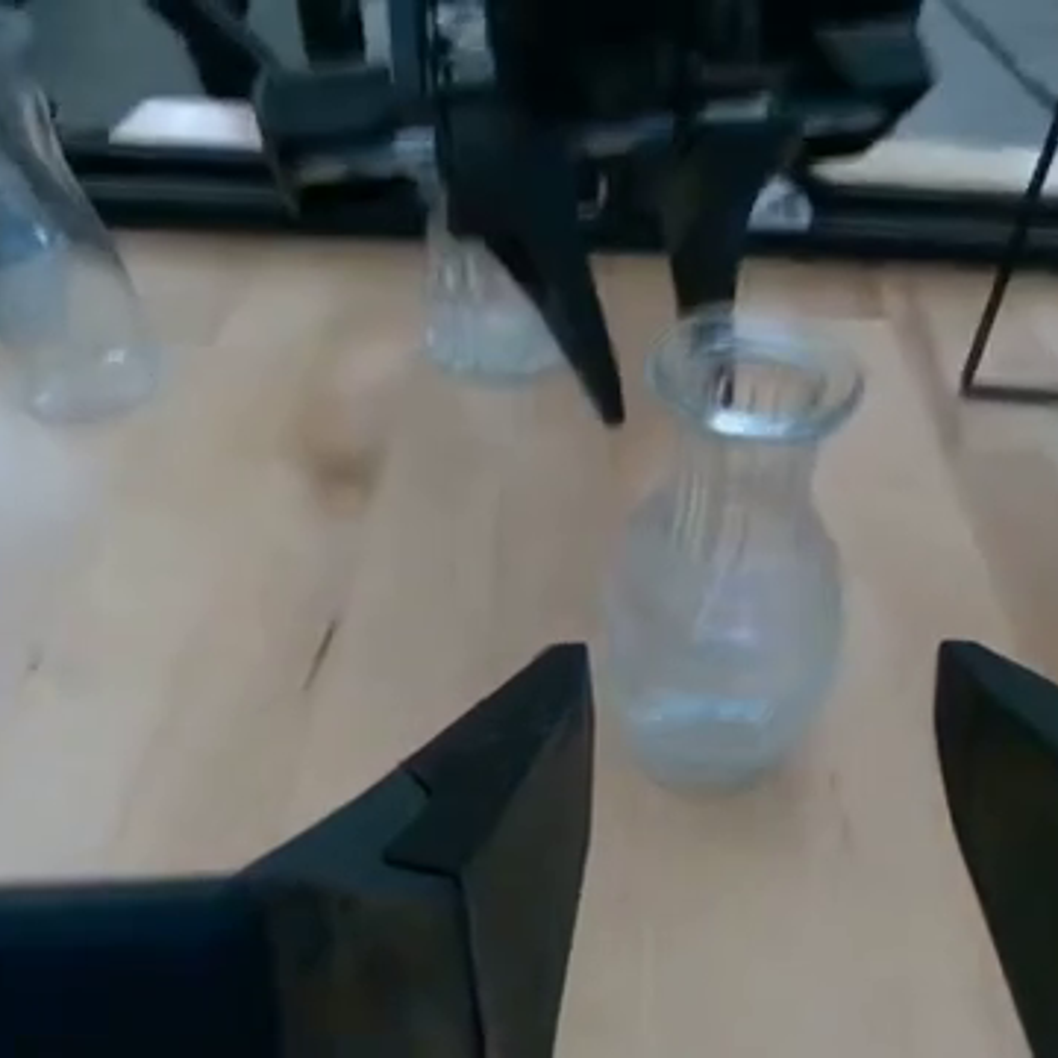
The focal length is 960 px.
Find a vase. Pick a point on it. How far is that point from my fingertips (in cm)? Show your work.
Where the fingertips would meet: at (762, 684), depth ≈ 10.9 cm
Vase: at (721, 648), depth ≈ 25.9 cm
Forward = object depth − fingertip depth = 25.9 − 10.9 = 15.0 cm
Right of the fingertips ≈ 0.3 cm
Down from the fingertips ≈ 1.6 cm
Total distance = √(forward² + right² + down²) = √(15.0² + 0.3² + 1.6²) = 15.1 cm
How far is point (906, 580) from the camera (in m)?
0.36
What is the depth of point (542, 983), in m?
0.08
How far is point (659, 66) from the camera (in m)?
0.25
